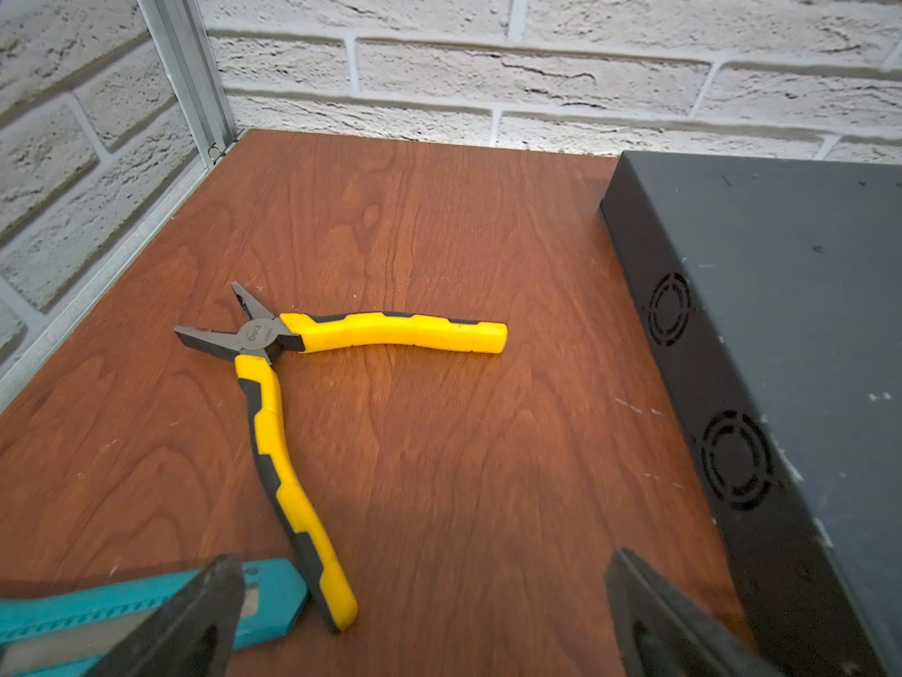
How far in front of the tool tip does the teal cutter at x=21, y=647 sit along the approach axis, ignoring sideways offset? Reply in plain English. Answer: Counting only the direction the gripper points, the teal cutter at x=21, y=647 is ahead of the jaw tips by 0.01 metres.
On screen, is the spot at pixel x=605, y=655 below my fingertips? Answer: Yes.
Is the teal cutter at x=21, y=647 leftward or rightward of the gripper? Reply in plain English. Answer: With the gripper as reference, the teal cutter at x=21, y=647 sits to the left.
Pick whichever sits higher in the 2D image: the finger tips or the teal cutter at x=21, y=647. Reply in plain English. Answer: The finger tips are higher in the 2D image.
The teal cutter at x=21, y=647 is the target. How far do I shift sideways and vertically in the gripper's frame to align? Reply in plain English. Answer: In the gripper's own frame, pointing the fingers straight at the teal cutter at x=21, y=647 calls for a shift of 0.14 metres left and 0.05 metres down.
